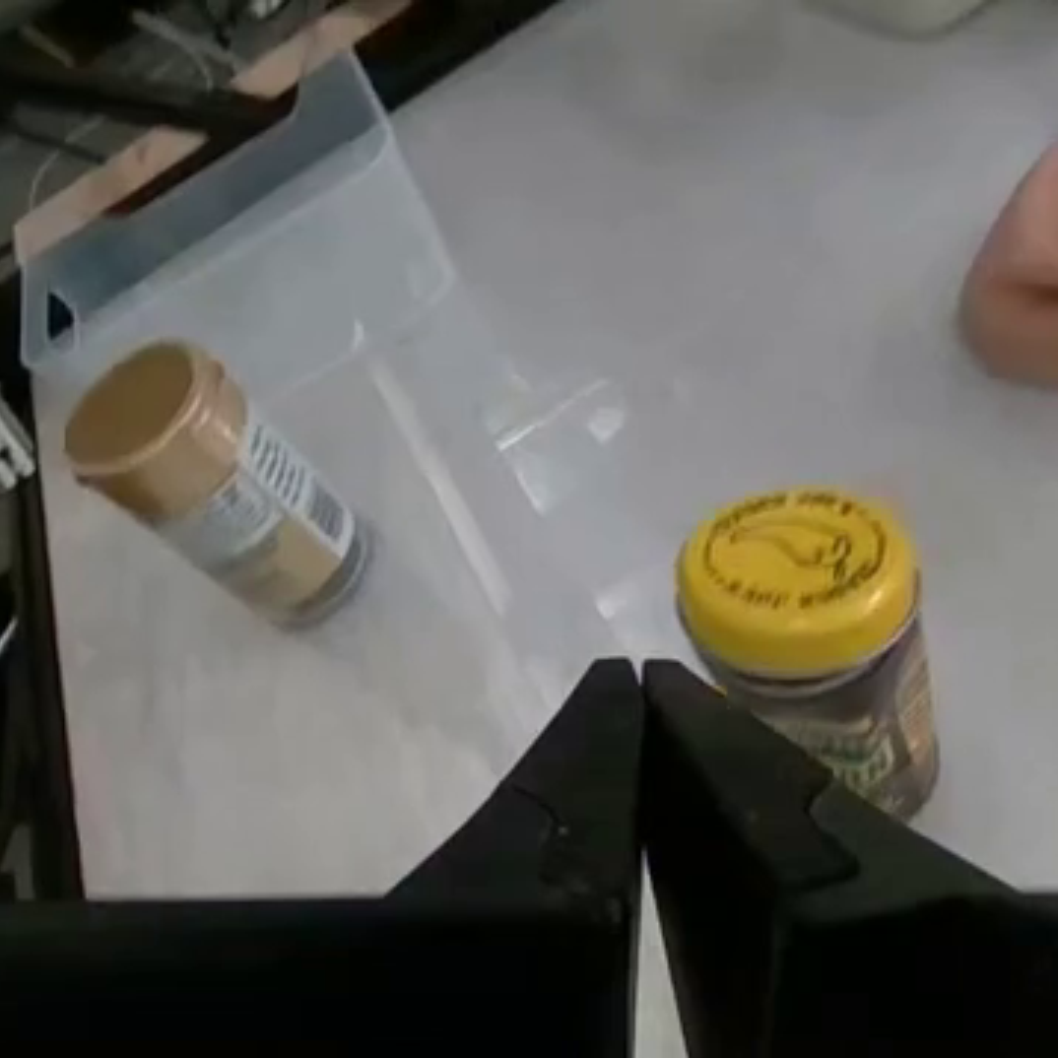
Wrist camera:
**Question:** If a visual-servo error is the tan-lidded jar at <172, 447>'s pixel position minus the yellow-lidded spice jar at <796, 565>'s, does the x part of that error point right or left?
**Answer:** left

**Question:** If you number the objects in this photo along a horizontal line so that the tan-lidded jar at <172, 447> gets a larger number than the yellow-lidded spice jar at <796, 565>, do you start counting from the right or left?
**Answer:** right

